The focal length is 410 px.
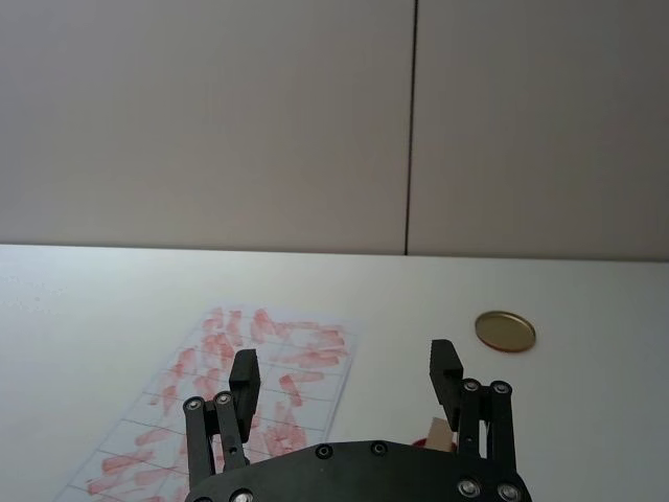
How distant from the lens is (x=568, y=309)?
501mm

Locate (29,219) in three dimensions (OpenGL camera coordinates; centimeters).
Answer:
(-52.1, 5.5, -70.1)

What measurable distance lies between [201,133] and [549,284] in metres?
0.518

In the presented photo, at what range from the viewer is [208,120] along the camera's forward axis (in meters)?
0.564

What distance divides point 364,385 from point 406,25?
403 mm

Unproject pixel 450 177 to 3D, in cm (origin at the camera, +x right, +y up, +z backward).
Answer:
(15.9, 10.0, -55.8)

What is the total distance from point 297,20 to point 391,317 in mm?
373

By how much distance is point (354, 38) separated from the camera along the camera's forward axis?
0.485 m

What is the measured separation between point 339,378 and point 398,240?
0.260 metres

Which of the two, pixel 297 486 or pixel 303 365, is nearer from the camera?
pixel 297 486

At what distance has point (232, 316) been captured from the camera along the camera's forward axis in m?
0.522

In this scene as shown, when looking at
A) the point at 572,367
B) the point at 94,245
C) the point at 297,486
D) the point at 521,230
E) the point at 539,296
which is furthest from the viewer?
the point at 94,245

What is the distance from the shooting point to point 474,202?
57.3cm

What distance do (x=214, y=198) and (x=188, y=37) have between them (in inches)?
8.70

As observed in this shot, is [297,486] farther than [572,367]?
No

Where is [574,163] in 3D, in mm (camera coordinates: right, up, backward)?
(311, 113, -525)

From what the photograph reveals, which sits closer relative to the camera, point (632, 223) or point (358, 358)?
point (358, 358)

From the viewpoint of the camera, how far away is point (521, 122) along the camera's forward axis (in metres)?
0.508

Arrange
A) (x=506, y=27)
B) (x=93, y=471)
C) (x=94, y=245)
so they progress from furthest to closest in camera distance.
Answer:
1. (x=94, y=245)
2. (x=506, y=27)
3. (x=93, y=471)

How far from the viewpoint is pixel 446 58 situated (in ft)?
1.582

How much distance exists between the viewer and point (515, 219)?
0.577 meters

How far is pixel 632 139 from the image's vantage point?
1.639 ft

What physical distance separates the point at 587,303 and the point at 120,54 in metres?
0.677
